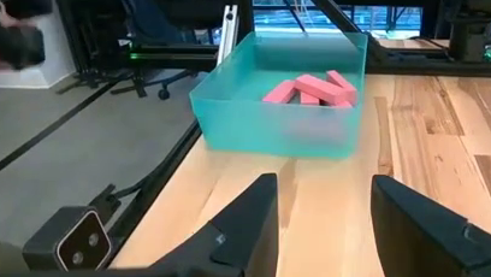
How far must the jaws travel forward to reach the level of the teal tray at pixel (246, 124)? Answer in a sentence.
To be level with the teal tray, the gripper must still advance 29.5 centimetres.
In the left-right direction, how far is the teal tray from the fingers? Answer in a sentence.
Laterally, the teal tray lies away from the gripper tips by 6.7 centimetres left.
Find the depth of the pink block at pixel (336, 78). Answer in a sentence.
From where the picture was taken, the pink block at pixel (336, 78) is about 54.3 centimetres away.
Relative to the gripper, is the pink block at pixel (336, 78) on the left?
no
